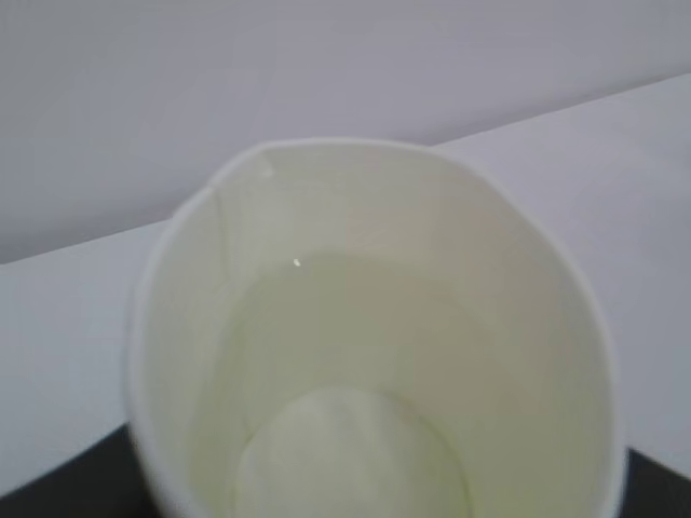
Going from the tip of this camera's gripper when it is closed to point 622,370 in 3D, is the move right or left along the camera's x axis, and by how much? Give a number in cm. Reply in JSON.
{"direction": "right", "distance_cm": 12.1}

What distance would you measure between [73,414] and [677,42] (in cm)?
62.8

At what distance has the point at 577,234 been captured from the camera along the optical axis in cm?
32.7

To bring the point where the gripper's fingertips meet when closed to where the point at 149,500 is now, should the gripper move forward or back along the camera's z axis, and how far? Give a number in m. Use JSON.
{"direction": "back", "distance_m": 0.056}

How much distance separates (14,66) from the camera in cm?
28.8

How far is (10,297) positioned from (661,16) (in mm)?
596

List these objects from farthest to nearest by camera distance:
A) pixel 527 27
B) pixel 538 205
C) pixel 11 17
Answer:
pixel 527 27 → pixel 538 205 → pixel 11 17

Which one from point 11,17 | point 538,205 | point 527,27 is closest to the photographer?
point 11,17

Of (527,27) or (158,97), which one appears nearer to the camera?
(158,97)

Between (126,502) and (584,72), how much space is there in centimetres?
54.9

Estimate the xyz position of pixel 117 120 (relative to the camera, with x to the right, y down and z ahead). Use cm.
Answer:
(-14.1, -7.5, 33.0)

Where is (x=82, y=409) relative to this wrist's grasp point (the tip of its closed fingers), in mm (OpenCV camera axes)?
(-118, 42, 115)

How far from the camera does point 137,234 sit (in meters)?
0.348

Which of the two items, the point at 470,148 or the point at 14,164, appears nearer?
the point at 14,164

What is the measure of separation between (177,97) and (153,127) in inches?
0.99

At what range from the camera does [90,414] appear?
23.3 centimetres

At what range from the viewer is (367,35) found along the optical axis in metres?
0.378

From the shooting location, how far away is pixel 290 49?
1.172ft

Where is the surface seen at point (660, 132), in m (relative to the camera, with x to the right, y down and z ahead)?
(0.259, -0.090, 0.442)

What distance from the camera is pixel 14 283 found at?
311 millimetres

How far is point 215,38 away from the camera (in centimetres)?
33.0

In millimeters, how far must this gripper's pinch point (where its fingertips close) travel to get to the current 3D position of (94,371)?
182

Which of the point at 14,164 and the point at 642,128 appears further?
the point at 642,128

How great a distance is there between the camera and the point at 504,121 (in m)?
0.495

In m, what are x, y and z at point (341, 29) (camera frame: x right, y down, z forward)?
(-0.003, -0.146, 0.367)

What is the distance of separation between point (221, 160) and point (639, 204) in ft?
0.937

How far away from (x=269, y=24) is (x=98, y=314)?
204 millimetres
